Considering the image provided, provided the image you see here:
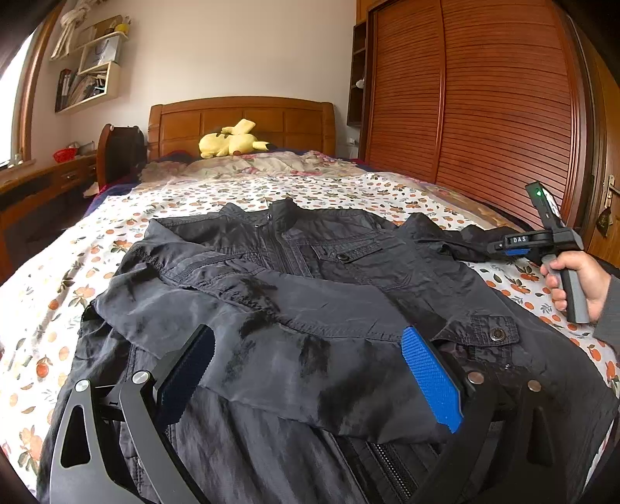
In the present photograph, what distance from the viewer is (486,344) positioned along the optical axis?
167 mm

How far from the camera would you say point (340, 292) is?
249 mm

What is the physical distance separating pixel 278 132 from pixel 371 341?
1.799 meters

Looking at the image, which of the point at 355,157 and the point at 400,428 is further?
the point at 355,157

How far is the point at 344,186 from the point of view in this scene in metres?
0.894

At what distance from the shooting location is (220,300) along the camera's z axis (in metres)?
0.224

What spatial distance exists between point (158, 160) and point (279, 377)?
5.451 ft

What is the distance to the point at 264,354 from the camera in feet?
0.560

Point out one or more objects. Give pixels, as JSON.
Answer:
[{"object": "orange-print bedspread", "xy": [54, 294]}]

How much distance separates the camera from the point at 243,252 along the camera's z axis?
35.8 cm

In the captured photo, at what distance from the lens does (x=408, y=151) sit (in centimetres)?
116.7

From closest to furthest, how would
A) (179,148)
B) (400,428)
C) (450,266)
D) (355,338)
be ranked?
(400,428)
(355,338)
(450,266)
(179,148)

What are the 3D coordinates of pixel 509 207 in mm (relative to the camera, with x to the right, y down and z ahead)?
(759, -204, 647)

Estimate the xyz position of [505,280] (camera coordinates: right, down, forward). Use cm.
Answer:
(36.5, 3.5, 33.2)

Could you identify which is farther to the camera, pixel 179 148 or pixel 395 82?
pixel 179 148

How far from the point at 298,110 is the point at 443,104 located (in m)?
1.165

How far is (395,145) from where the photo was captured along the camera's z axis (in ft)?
4.162

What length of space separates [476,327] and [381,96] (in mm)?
1634
